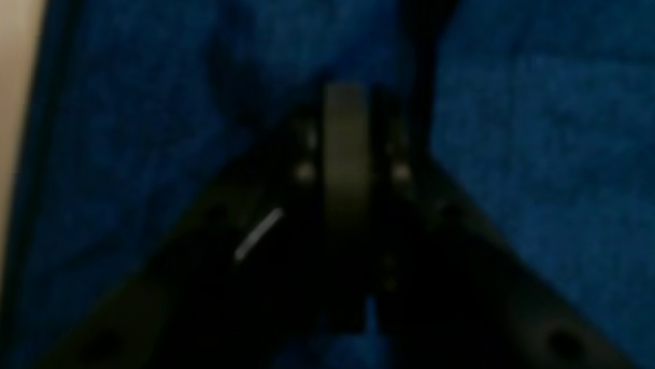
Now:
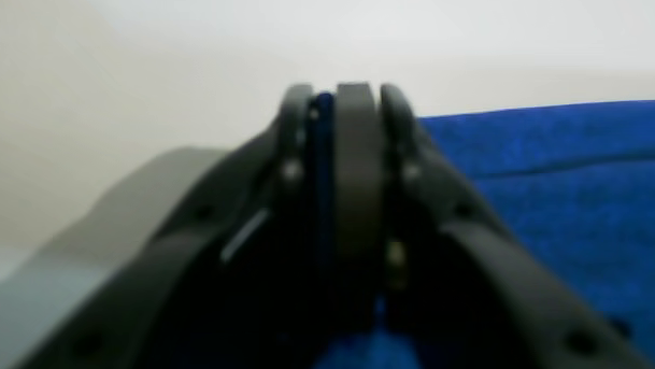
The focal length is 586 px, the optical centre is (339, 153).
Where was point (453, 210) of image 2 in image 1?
on the gripper
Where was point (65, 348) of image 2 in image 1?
on the gripper
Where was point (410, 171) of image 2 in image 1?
on the gripper
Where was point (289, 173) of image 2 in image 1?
on the gripper
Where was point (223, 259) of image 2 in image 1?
on the gripper
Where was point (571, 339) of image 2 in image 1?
on the gripper
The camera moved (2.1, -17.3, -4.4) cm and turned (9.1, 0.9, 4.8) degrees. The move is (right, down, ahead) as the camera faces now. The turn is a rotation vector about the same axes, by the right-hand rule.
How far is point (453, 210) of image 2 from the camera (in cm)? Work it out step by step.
Same point in image 1: it moves with the camera, so can't triangulate
Depth by eye ≈ 8.7 cm
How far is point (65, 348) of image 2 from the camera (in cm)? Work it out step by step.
Same point in image 1: it moves with the camera, so can't triangulate
Depth by eye ≈ 6.2 cm
